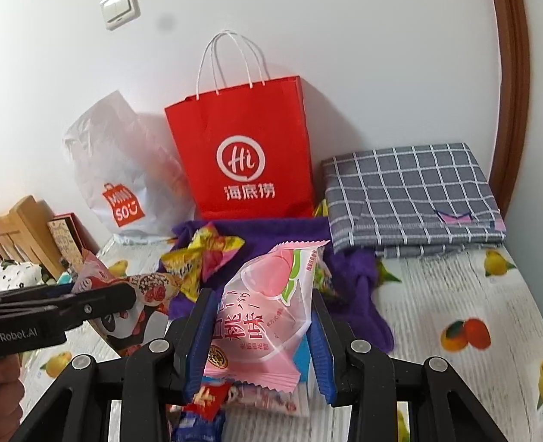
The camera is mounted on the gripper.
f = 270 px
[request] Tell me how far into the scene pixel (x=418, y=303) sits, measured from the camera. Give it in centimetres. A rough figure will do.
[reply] 33 cm, roughly.
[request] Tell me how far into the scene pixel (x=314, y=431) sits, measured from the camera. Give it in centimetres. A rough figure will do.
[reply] 21 cm, roughly.
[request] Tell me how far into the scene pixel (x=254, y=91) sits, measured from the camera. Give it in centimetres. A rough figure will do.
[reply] 38 cm, roughly.
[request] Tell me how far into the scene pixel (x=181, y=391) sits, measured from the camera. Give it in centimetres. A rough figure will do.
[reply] 6 cm, roughly.
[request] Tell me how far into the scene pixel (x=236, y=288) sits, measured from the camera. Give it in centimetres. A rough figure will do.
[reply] 11 cm, roughly.
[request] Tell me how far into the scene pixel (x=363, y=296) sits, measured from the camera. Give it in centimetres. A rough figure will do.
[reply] 32 cm, roughly.
